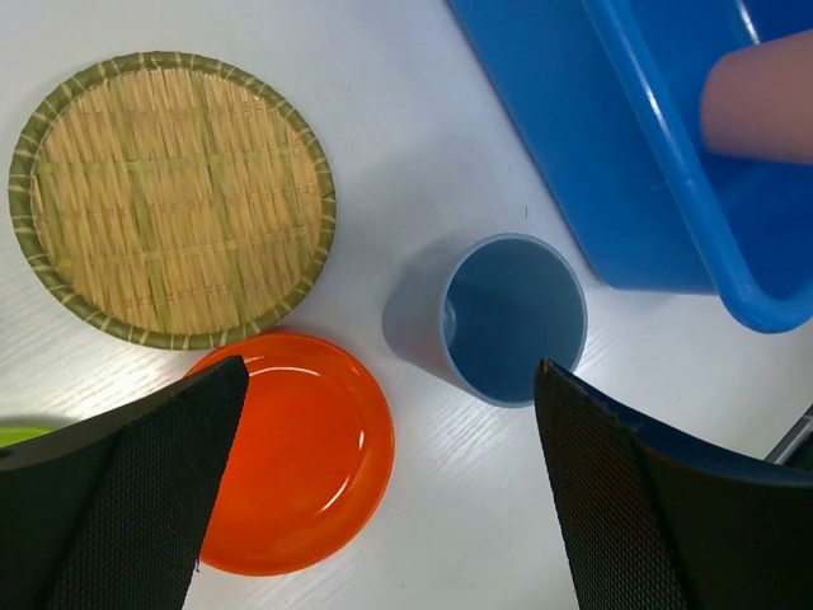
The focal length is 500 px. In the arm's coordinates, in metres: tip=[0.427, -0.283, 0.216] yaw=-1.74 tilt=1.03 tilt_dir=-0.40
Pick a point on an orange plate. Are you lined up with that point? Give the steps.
Orange plate: pixel (309, 469)
Spot straight below the gripper: (294, 362)
Error right in the image ≈ 0.013 m
Error up in the image ≈ -0.069 m
Image right, in the arm's axes = (cos(yaw), sin(yaw)) = (cos(-1.74), sin(-1.74)) = (-0.168, -0.986)
Image up, in the arm's axes = (-sin(yaw), cos(yaw)) = (0.986, -0.168)
Move = error right × image right + error up × image up = 0.013 × (-0.168, -0.986) + (-0.069) × (0.986, -0.168) = (-0.070, -0.001) m
Goal = tip + move = (0.427, -0.283) + (-0.070, -0.001) = (0.357, -0.284) m
Length of the move = √((-0.070)² + (-0.001)²) = 0.070 m
Lined up (within 0.02 m)? 0.070 ≥ 0.02, so no
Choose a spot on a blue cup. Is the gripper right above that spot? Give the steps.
Blue cup: pixel (489, 308)
Spot straight below the gripper: (294, 362)
Error right in the image ≈ 0.123 m
Error up in the image ≈ 0.038 m
Image right, in the arm's axes = (cos(yaw), sin(yaw)) = (cos(-1.74), sin(-1.74)) = (-0.168, -0.986)
Image up, in the arm's axes = (-sin(yaw), cos(yaw)) = (0.986, -0.168)
Move = error right × image right + error up × image up = 0.123 × (-0.168, -0.986) + 0.038 × (0.986, -0.168) = (0.017, -0.128) m
Goal = tip + move = (0.427, -0.283) + (0.017, -0.128) = (0.444, -0.411) m
Length of the move = √(0.017² + (-0.128)²) = 0.129 m
Lined up (within 0.02 m)? 0.129 ≥ 0.02, so no
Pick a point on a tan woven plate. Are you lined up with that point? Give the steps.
Tan woven plate: pixel (173, 197)
Spot straight below the gripper: (294, 362)
Error right in the image ≈ -0.077 m
Error up in the image ≈ 0.099 m
Image right, in the arm's axes = (cos(yaw), sin(yaw)) = (cos(-1.74), sin(-1.74)) = (-0.168, -0.986)
Image up, in the arm's axes = (-sin(yaw), cos(yaw)) = (0.986, -0.168)
Move = error right × image right + error up × image up = -0.077 × (-0.168, -0.986) + 0.099 × (0.986, -0.168) = (0.111, 0.059) m
Goal = tip + move = (0.427, -0.283) + (0.111, 0.059) = (0.538, -0.224) m
Length of the move = √(0.111² + 0.059²) = 0.126 m
Lined up (within 0.02 m)? 0.126 ≥ 0.02, so no
